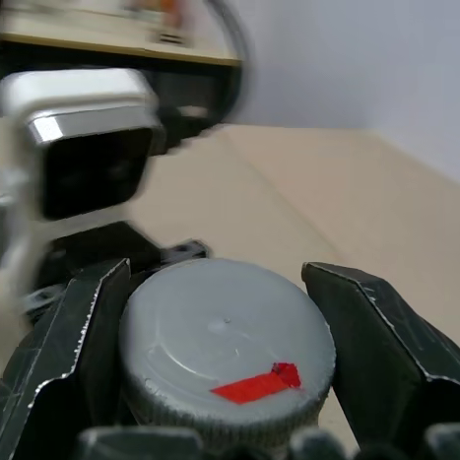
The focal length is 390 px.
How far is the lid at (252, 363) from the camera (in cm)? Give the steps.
Real size ~ 4.3 cm
Edge pixels: (122, 318), (328, 390)
Size in the image = sqrt((328 - 122)**2 + (390 - 318)**2) = 218 px
Depth = focal length * real size / size in the image = 390 * 4.3 / 218 = 7.7 cm
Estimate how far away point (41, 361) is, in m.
0.061
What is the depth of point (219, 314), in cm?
8.2
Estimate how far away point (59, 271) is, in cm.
14.9
